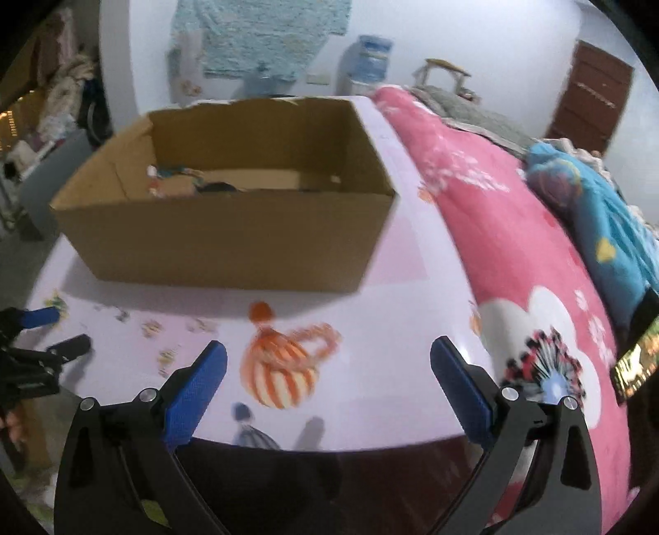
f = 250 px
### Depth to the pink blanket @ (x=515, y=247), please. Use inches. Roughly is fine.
Roughly 10 inches.

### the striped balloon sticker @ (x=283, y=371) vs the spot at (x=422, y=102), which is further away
The spot at (x=422, y=102).

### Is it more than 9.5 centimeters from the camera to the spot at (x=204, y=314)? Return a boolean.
true

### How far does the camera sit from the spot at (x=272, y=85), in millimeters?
1482 millimeters from the camera.

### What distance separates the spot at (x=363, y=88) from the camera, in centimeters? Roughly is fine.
Estimated at 146 centimeters.

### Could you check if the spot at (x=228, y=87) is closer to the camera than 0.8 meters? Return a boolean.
false

